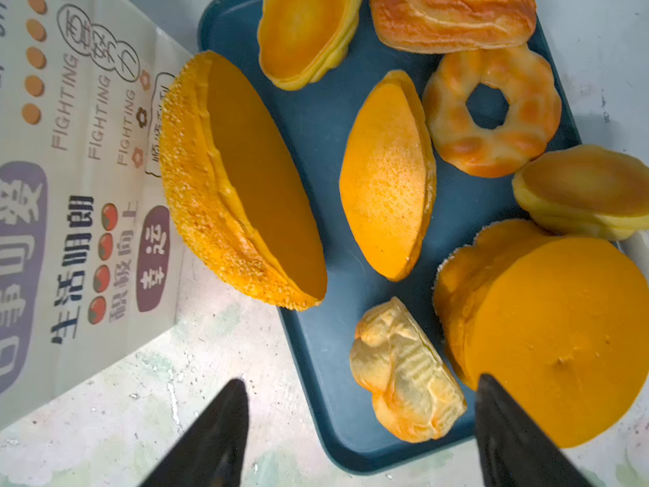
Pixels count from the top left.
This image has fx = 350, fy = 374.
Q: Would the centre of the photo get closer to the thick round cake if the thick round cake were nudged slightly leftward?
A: Yes
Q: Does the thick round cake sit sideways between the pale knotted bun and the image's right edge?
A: Yes
